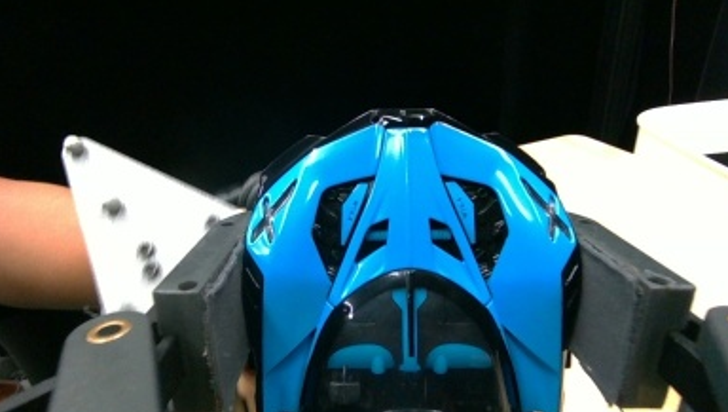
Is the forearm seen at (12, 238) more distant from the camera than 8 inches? Yes
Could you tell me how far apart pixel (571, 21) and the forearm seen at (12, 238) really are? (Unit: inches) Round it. Estimated: 53 inches.
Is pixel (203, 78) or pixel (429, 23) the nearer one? Pixel (203, 78) is closer to the camera.
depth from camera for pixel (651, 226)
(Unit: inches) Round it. That's 10 inches.
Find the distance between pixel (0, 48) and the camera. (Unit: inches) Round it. Depth: 19 inches.
